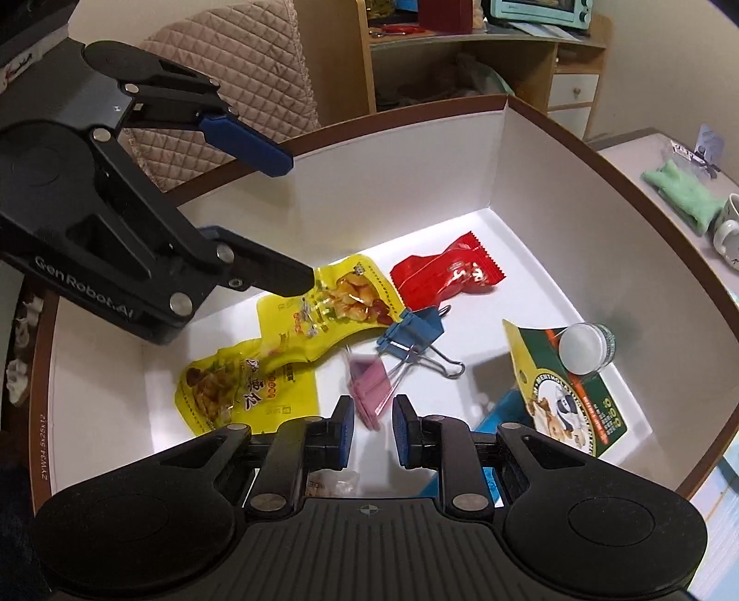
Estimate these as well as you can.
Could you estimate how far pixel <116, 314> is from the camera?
0.078 metres
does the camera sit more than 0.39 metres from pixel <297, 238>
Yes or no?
no
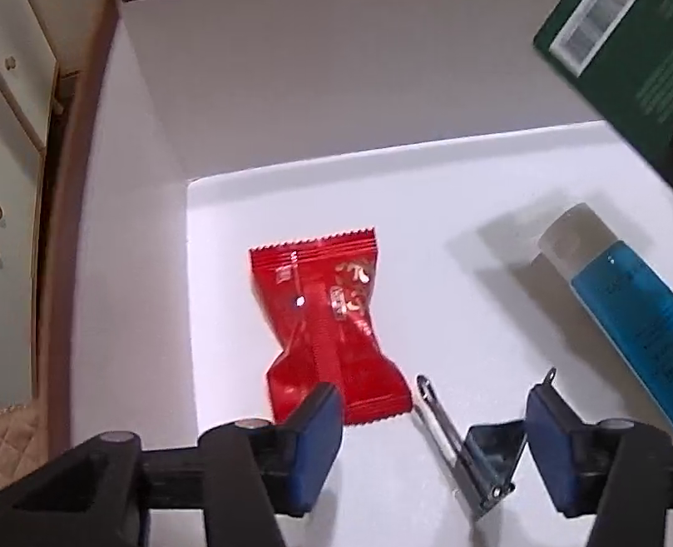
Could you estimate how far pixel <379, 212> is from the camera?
0.271 metres
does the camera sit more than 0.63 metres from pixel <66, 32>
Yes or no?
yes
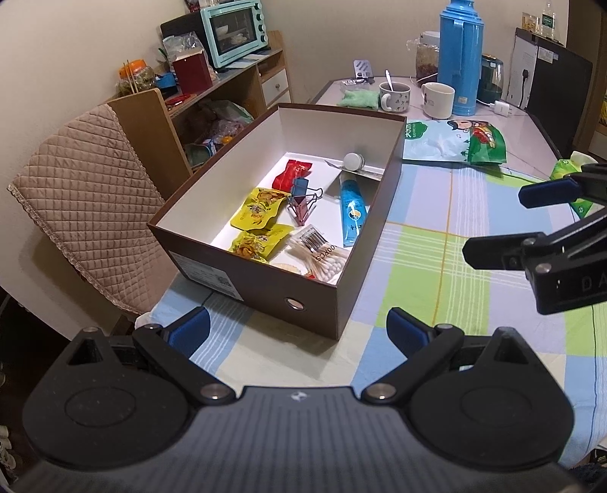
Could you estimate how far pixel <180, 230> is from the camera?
0.367 metres
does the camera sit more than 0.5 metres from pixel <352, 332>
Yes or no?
no
